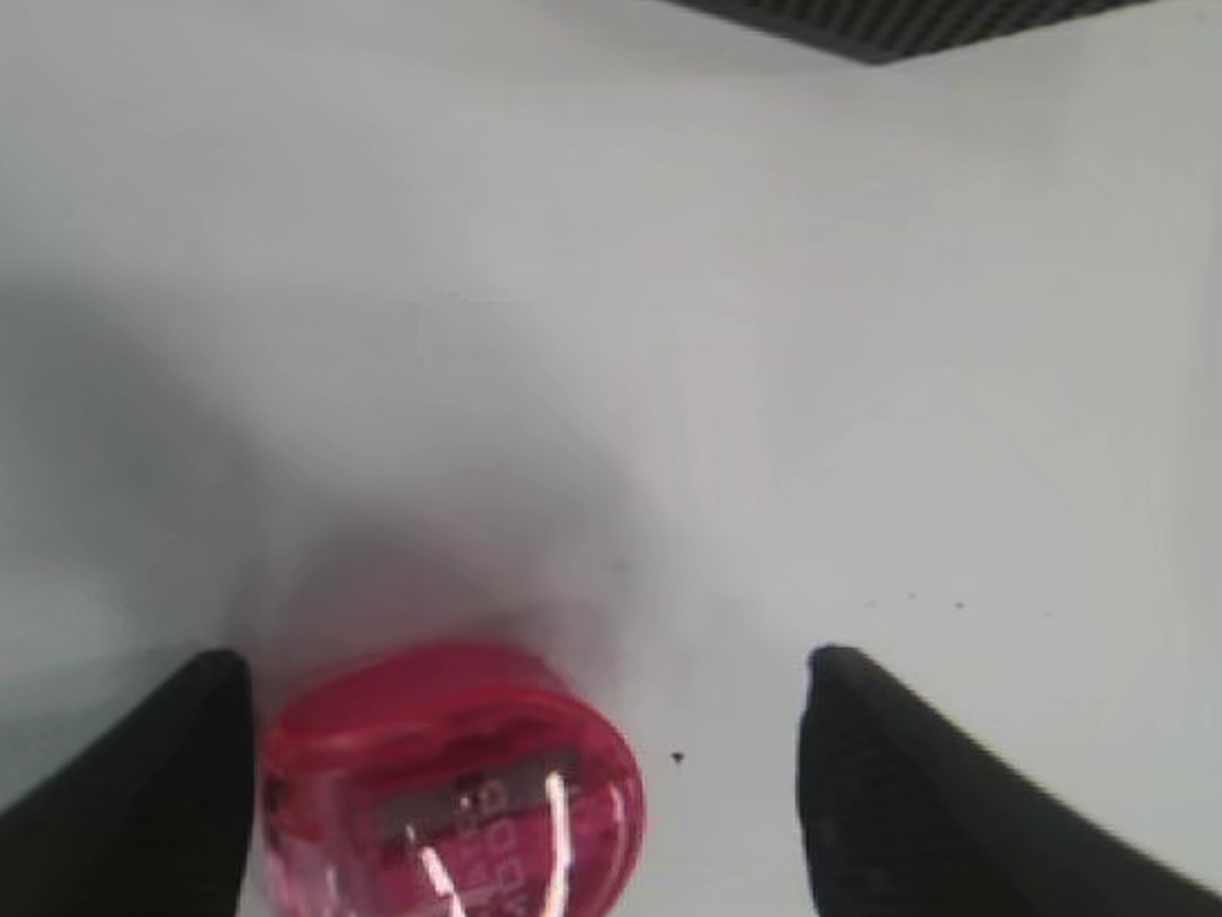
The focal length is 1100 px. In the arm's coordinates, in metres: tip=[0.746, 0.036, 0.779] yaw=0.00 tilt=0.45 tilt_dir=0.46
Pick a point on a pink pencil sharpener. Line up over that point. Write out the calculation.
Pink pencil sharpener: pixel (452, 823)
Where the gripper would land: (525, 729)
Offset right in the image ≈ -0.009 m
Offset up in the image ≈ -0.008 m
Image right, in the arm's axes = (cos(yaw), sin(yaw)) = (cos(0.00), sin(0.00)) = (1.000, 0.000)
Image up, in the arm's axes = (-sin(yaw), cos(yaw)) = (0.000, 1.000)
Move = offset right * image right + offset up * image up = -0.009 * (1.000, 0.000) + (-0.008) * (0.000, 1.000) = (-0.009, -0.008) m
Goal = tip + move = (0.746, 0.036) + (-0.009, -0.008) = (0.737, 0.028) m
Distance to move = sqrt((-0.009)^2 + (-0.008)^2) = 0.012 m
Lined up before moving (within 0.02 m)? 0.012 < 0.02, so yes
